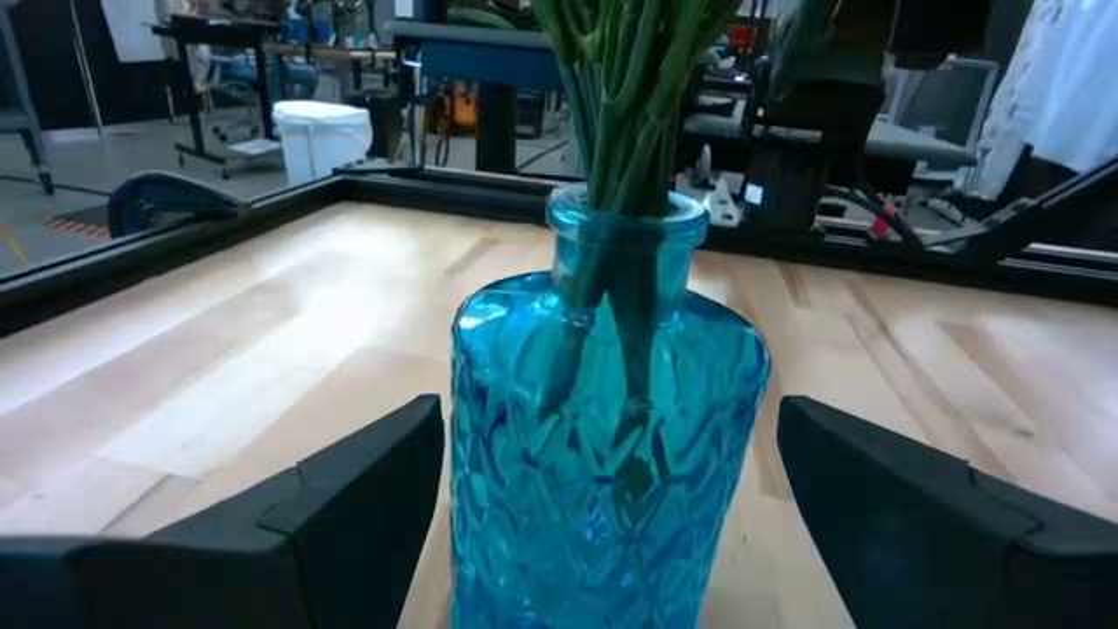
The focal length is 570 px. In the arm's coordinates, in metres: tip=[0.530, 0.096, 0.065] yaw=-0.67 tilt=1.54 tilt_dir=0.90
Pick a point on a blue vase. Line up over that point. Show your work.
Blue vase: pixel (610, 444)
Where the gripper would land: (616, 418)
Offset right in the image ≈ -0.002 m
Offset up in the image ≈ -0.013 m
Image right, in the arm's axes = (cos(yaw), sin(yaw)) = (cos(-0.67), sin(-0.67)) = (0.784, -0.621)
Image up, in the arm's axes = (-sin(yaw), cos(yaw)) = (0.621, 0.784)
Move = offset right × image right + offset up × image up = -0.002 × (0.784, -0.621) + (-0.013) × (0.621, 0.784) = (-0.010, -0.009) m
New position = tip + move = (0.530, 0.096) + (-0.010, -0.009) = (0.520, 0.087) m
Distance to move = √((-0.010)² + (-0.009)²) = 0.013 m
Lined up before the move (within 0.02 m)? 0.013 < 0.02, so yes
